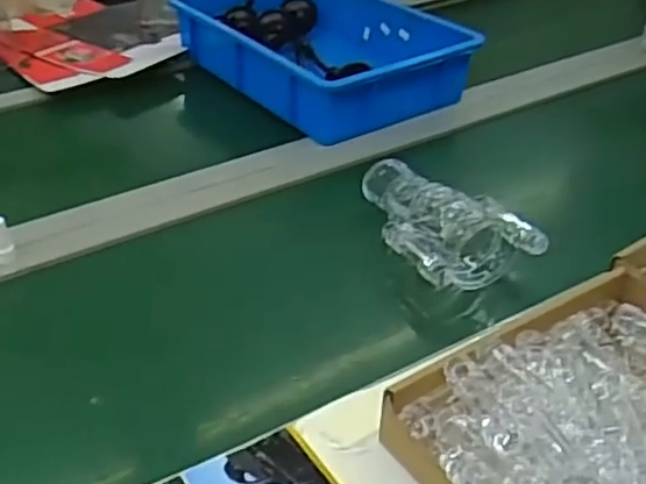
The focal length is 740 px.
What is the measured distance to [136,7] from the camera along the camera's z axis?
124.8cm

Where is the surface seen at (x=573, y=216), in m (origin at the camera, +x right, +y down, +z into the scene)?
(0.260, -0.027, 0.813)

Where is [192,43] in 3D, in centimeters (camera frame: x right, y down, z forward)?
(-20.0, -30.5, 112.4)

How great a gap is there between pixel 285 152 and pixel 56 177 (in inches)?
13.75

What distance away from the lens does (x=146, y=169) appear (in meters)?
1.107

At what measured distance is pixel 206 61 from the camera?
109.9 centimetres

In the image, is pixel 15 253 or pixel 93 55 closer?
pixel 15 253

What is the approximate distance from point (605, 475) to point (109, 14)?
3.635 ft

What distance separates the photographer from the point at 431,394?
0.551m

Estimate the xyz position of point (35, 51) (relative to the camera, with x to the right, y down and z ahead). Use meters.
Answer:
(-0.456, -0.303, 1.139)

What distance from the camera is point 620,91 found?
1192mm

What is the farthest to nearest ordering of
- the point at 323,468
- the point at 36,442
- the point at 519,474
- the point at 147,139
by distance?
the point at 147,139 > the point at 36,442 > the point at 323,468 > the point at 519,474

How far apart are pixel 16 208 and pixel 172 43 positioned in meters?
0.371

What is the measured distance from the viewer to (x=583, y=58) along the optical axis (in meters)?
1.213

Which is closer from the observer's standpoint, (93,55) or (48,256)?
(48,256)

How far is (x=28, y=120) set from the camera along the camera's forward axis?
1.015 meters

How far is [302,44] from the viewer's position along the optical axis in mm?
1198

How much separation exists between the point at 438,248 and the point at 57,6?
3.206ft

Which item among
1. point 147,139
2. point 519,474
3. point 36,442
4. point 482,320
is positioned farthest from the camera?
point 147,139

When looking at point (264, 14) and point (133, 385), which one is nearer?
point (133, 385)

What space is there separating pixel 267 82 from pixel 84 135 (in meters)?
0.292

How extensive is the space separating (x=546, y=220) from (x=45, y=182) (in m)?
0.678

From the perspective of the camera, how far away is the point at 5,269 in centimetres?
72.1
